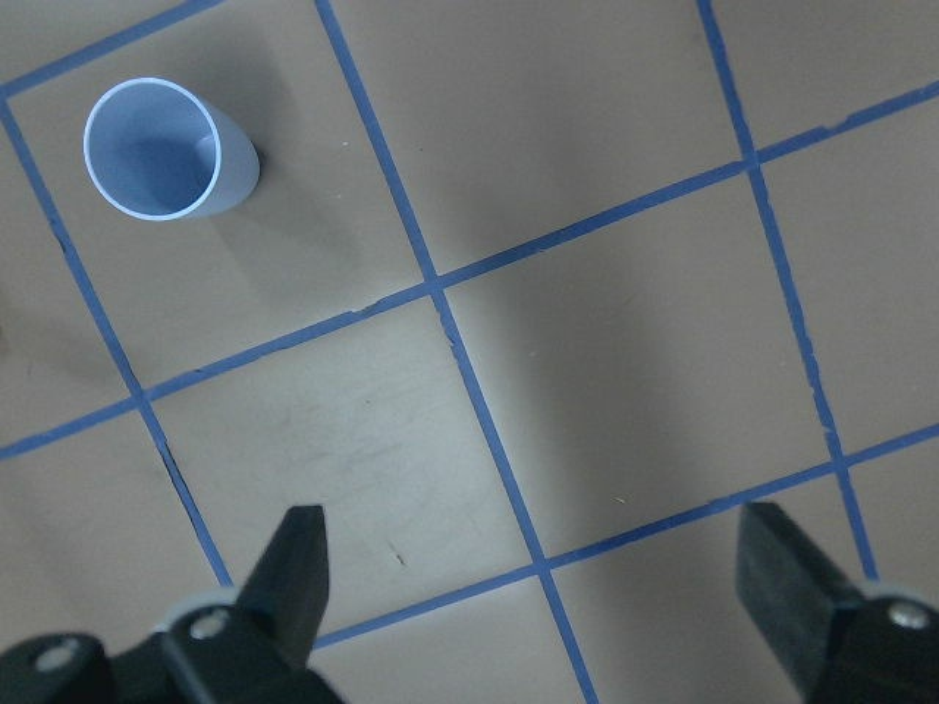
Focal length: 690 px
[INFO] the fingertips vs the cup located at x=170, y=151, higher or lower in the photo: Lower
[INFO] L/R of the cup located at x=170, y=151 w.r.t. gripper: Left
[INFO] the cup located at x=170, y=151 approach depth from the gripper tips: 33.6 cm
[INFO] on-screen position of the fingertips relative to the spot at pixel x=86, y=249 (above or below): Below
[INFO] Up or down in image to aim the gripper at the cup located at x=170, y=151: Up
